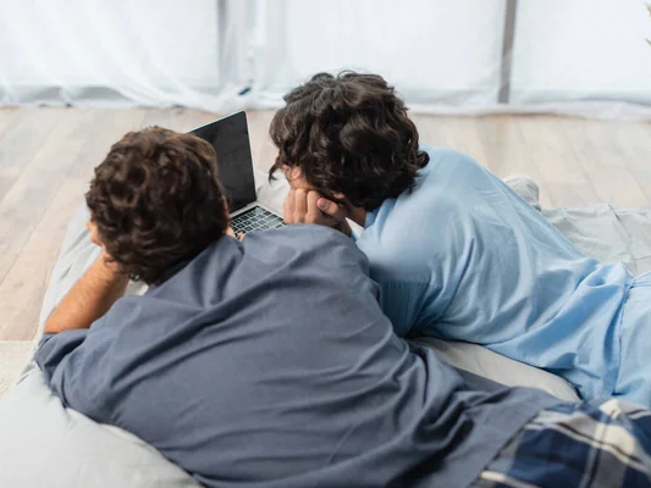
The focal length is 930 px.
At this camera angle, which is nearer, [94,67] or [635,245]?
[635,245]

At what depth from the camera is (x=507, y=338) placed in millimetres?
1732

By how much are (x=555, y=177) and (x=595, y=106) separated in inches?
27.5

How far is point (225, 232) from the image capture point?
57.5 inches

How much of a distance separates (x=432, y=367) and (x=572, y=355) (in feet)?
1.34

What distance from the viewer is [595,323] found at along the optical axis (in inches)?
67.4

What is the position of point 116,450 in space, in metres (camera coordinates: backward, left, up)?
(-1.35, 0.30, -0.30)

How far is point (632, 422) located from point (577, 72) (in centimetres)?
279

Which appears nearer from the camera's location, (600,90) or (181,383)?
(181,383)

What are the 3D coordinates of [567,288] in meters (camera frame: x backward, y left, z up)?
(-1.76, -0.46, -0.08)

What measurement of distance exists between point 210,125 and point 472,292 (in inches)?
29.5

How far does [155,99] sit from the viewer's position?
12.7 feet

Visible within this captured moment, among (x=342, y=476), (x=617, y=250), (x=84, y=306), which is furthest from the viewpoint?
(x=617, y=250)

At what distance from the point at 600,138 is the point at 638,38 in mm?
483

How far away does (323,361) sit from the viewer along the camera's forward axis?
4.25ft

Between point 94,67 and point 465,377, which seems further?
point 94,67

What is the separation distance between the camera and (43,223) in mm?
2983

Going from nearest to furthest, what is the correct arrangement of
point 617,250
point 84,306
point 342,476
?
1. point 342,476
2. point 84,306
3. point 617,250

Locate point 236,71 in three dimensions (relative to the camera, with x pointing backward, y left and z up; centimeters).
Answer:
(-388, 37, 72)

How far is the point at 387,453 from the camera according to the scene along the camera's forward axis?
4.12 feet

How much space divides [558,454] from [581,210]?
4.54ft

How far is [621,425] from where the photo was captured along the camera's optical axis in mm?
1279

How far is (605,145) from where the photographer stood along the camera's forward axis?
357cm
